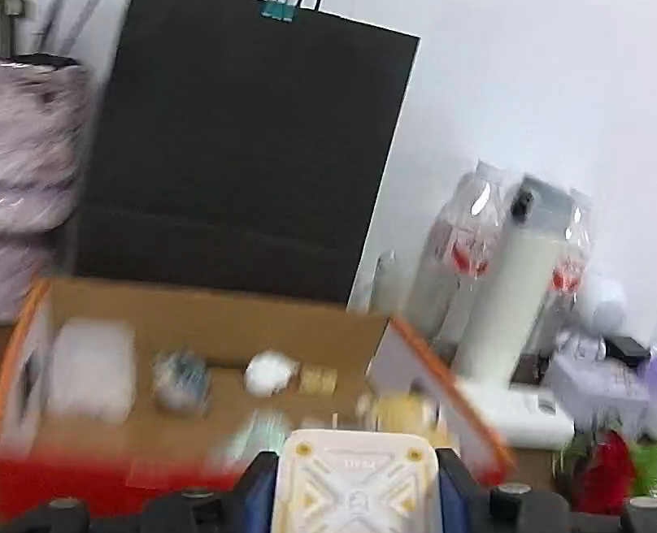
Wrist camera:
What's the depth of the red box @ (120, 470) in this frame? I'd say 29.2cm.
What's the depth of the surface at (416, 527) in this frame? I'd say 11.1cm.
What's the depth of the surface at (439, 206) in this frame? I'd say 67.2cm.
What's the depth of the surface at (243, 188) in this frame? I'd say 51.5cm.
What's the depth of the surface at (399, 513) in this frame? I'd say 11.3cm.
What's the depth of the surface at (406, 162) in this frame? I'd say 64.6cm.
